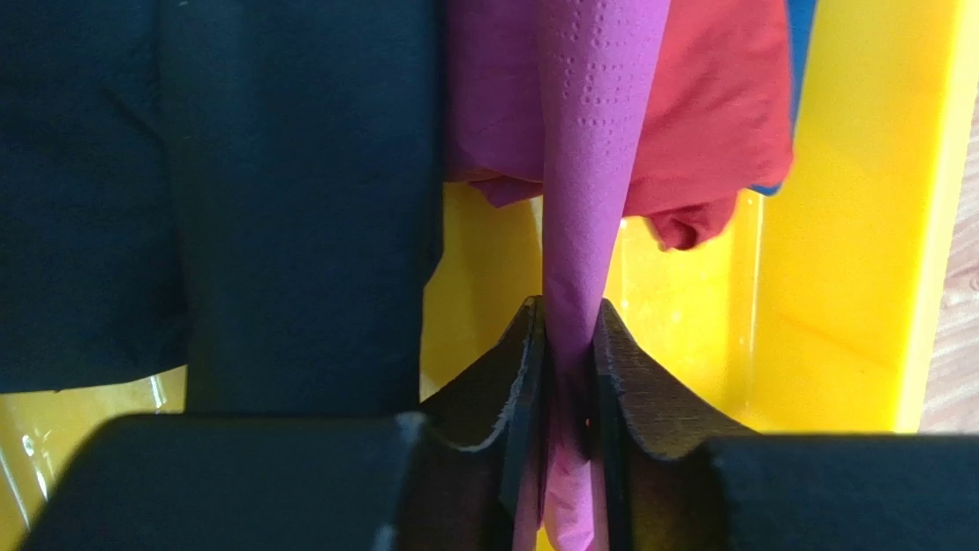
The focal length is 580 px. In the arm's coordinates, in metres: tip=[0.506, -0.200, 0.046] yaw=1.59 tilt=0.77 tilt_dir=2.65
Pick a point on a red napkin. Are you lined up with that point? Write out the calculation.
Red napkin: pixel (716, 74)
Spot straight below the gripper: (527, 280)
Gap right in the image: about 0.028 m
Gap up in the image: about 0.059 m
Image right, in the arm's axes = (cos(yaw), sin(yaw)) = (cos(1.59), sin(1.59)) = (-0.019, 1.000)
Image up, in the arm's axes = (-sin(yaw), cos(yaw)) = (-1.000, -0.019)
Move = gap right * image right + gap up * image up = 0.028 * (-0.019, 1.000) + 0.059 * (-1.000, -0.019) = (-0.060, 0.027) m
Goal = tip + move = (0.506, -0.200) + (-0.060, 0.027) = (0.446, -0.173) m
Length of the move = sqrt((-0.060)^2 + 0.027^2) = 0.066 m
Lined up (within 0.02 m)? 0.066 >= 0.02, so no
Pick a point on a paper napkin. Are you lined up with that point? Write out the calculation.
Paper napkin: pixel (603, 114)
Spot straight below the gripper: (527, 280)
Gap right in the image: about -0.017 m (as if seen from straight overhead; perspective puts the point's pixel right of the landing spot)
Gap up in the image: about 0.051 m
Image right, in the arm's axes = (cos(yaw), sin(yaw)) = (cos(1.59), sin(1.59)) = (-0.019, 1.000)
Image up, in the arm's axes = (-sin(yaw), cos(yaw)) = (-1.000, -0.019)
Move = gap right * image right + gap up * image up = -0.017 * (-0.019, 1.000) + 0.051 * (-1.000, -0.019) = (-0.051, -0.018) m
Goal = tip + move = (0.506, -0.200) + (-0.051, -0.018) = (0.455, -0.218) m
Length of the move = sqrt((-0.051)^2 + (-0.018)^2) = 0.054 m
Lined up (within 0.02 m)? 0.054 >= 0.02, so no
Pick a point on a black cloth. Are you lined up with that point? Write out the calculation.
Black cloth: pixel (212, 140)
Spot straight below the gripper: (527, 280)
Gap right in the image: about -0.074 m
Gap up in the image: about 0.045 m
Image right, in the arm's axes = (cos(yaw), sin(yaw)) = (cos(1.59), sin(1.59)) = (-0.019, 1.000)
Image up, in the arm's axes = (-sin(yaw), cos(yaw)) = (-1.000, -0.019)
Move = gap right * image right + gap up * image up = -0.074 * (-0.019, 1.000) + 0.045 * (-1.000, -0.019) = (-0.044, -0.075) m
Goal = tip + move = (0.506, -0.200) + (-0.044, -0.075) = (0.462, -0.275) m
Length of the move = sqrt((-0.044)^2 + (-0.075)^2) = 0.087 m
Lined up (within 0.02 m)? 0.087 >= 0.02, so no
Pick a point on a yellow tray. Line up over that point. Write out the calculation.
Yellow tray: pixel (847, 313)
Spot straight below the gripper: (527, 280)
Gap right in the image: about 0.092 m
Gap up in the image: about -0.010 m
Image right, in the arm's axes = (cos(yaw), sin(yaw)) = (cos(1.59), sin(1.59)) = (-0.019, 1.000)
Image up, in the arm's axes = (-sin(yaw), cos(yaw)) = (-1.000, -0.019)
Move = gap right * image right + gap up * image up = 0.092 * (-0.019, 1.000) + (-0.010) * (-1.000, -0.019) = (0.008, 0.092) m
Goal = tip + move = (0.506, -0.200) + (0.008, 0.092) = (0.514, -0.108) m
Length of the move = sqrt(0.008^2 + 0.092^2) = 0.092 m
Already lined up (within 0.02 m)? 0.092 >= 0.02, so no
